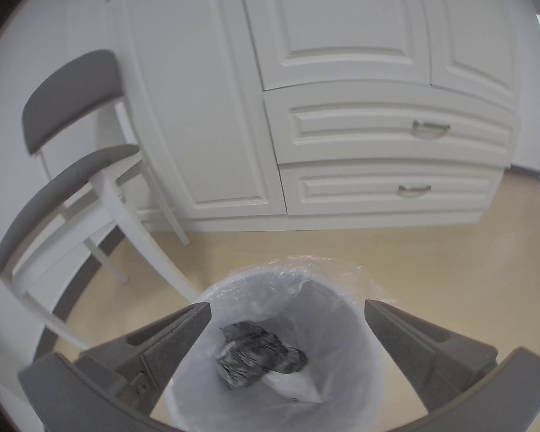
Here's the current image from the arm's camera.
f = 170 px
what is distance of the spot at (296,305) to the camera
~200 mm

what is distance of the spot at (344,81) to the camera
~281 mm

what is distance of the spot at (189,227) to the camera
~720 mm

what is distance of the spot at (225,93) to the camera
~354 mm

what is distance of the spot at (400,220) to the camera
~474 mm

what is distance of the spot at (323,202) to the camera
~494 mm

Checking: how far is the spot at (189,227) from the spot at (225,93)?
~562 mm

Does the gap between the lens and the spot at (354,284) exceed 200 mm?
yes

